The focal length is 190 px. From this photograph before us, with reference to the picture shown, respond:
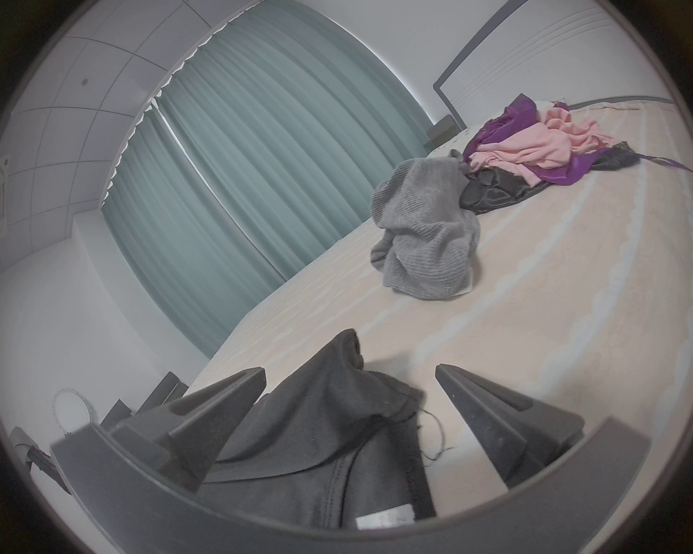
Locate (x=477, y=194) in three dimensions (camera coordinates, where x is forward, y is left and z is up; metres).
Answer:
(0.240, -0.206, 0.128)

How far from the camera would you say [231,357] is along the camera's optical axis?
547mm

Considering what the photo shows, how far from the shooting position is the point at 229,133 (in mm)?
1104

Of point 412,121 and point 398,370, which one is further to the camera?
point 412,121

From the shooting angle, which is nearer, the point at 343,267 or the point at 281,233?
the point at 343,267

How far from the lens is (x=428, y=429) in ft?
0.284

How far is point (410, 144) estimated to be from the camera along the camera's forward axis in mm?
1200

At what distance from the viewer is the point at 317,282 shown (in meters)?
0.581

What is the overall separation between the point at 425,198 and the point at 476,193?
0.136m

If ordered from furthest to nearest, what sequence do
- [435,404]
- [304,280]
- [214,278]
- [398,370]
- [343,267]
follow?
[214,278]
[304,280]
[343,267]
[398,370]
[435,404]

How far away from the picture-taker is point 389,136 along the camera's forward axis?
117.3 cm

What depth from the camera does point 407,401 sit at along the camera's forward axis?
99 mm

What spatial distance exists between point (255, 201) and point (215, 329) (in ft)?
4.735

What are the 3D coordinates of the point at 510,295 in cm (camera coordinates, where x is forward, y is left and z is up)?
(11.9, -13.1, -1.5)

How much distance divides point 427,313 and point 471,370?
7.5 centimetres

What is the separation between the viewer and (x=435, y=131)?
1049 mm

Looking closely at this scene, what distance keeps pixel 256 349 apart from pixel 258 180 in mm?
1315

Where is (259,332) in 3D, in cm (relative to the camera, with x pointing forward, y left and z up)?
(55.6, 27.8, -17.6)

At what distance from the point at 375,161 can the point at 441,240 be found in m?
1.343

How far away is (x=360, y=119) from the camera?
1.112 m

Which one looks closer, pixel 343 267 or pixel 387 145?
pixel 343 267

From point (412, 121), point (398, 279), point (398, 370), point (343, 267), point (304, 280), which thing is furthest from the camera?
point (412, 121)

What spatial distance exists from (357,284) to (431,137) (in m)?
1.450
